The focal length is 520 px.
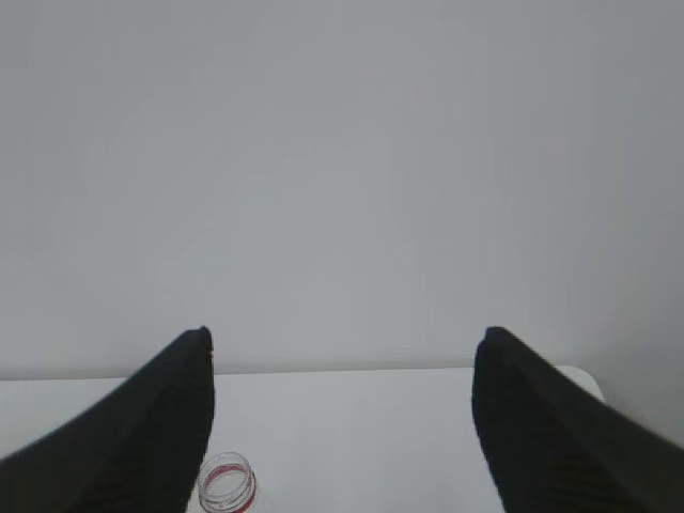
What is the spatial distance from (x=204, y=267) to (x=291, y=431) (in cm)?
20.5

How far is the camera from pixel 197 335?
4.29 inches

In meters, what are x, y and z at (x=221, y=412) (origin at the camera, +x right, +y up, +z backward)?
(-0.143, -0.203, -0.613)

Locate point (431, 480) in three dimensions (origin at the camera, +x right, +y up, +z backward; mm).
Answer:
(85, -237, -515)

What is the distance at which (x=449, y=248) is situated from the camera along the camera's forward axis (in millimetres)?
560

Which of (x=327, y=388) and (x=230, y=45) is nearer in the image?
(x=230, y=45)

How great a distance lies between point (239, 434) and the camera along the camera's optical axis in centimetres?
58.2

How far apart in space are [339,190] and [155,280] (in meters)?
0.245

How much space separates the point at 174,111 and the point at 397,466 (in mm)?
411

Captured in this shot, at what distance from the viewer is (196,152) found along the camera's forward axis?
51.9cm

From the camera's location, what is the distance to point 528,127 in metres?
0.490

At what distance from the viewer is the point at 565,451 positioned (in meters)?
0.078

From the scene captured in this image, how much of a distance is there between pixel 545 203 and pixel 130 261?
0.450 metres

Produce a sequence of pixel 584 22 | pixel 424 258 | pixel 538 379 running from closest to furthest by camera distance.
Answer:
pixel 538 379 → pixel 584 22 → pixel 424 258

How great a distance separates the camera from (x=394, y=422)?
1.895ft

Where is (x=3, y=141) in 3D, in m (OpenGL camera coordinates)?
(-0.338, 0.095, -0.524)

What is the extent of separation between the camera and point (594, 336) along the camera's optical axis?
608mm

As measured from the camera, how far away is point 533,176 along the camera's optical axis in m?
0.512

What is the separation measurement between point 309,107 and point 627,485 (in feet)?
1.501

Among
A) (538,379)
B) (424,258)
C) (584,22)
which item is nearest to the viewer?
(538,379)

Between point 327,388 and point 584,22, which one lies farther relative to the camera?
point 327,388

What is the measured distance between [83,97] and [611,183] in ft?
1.671

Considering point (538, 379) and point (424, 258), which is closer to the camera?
point (538, 379)
